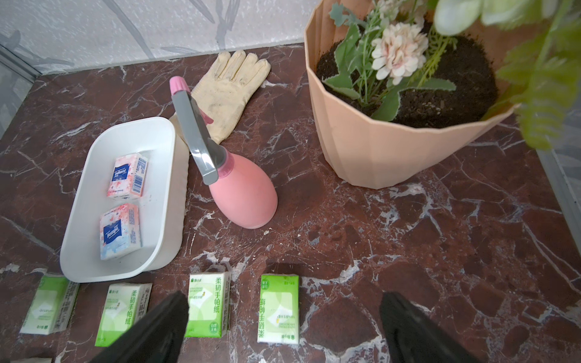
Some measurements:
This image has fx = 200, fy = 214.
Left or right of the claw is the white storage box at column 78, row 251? The answer is left.
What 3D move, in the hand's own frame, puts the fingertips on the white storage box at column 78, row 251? Move the gripper 320 mm left, 142 mm down and 172 mm forward.
